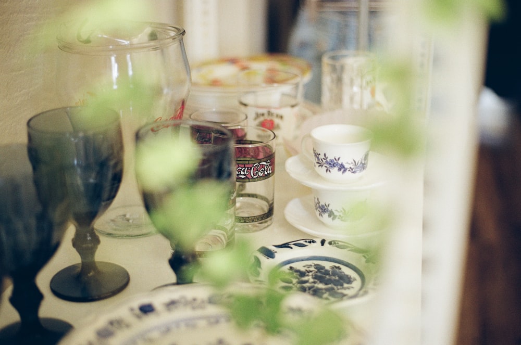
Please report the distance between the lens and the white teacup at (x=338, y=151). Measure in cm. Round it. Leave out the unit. 86
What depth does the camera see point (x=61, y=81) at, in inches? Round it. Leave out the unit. 33
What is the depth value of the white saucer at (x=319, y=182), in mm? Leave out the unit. 879
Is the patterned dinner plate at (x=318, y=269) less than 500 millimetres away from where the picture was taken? no
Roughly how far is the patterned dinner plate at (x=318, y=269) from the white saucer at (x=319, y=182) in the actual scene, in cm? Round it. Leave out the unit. 10
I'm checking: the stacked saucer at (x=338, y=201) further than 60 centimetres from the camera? yes
